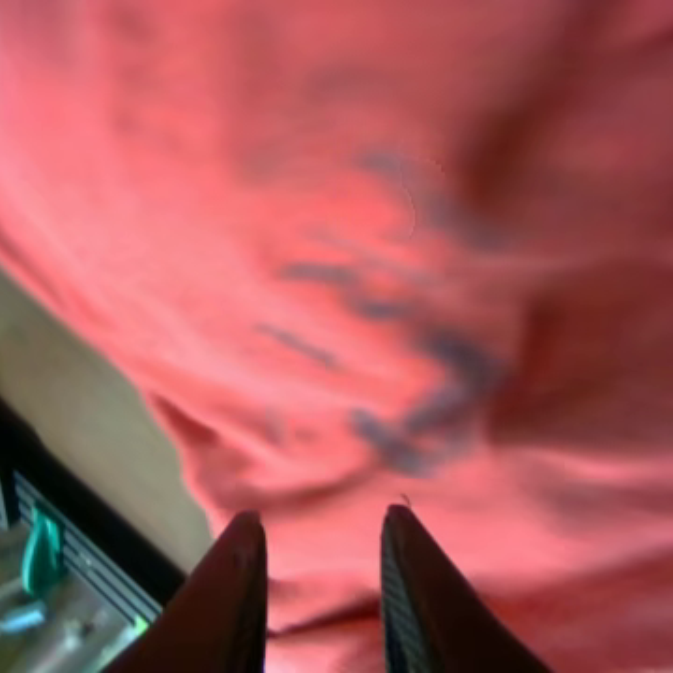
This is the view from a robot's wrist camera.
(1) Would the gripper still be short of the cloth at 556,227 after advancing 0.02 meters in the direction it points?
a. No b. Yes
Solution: b. Yes
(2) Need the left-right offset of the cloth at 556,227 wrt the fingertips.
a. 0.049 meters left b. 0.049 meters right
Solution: b. 0.049 meters right
